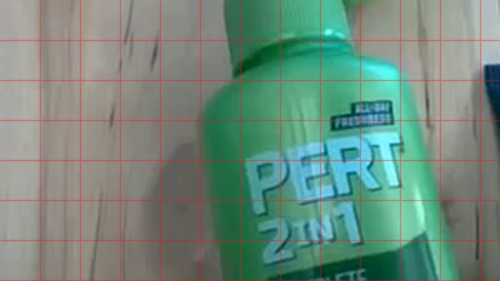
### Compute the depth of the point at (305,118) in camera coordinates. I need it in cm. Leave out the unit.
9

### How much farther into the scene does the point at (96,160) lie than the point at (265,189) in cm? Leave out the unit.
3

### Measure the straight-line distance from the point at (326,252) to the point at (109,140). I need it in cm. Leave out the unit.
5

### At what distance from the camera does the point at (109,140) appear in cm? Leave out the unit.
12

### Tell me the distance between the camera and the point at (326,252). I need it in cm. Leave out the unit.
8

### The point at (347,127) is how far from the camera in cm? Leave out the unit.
9

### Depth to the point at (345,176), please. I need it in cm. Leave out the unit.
8

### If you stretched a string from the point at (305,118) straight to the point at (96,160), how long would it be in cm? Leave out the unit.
5

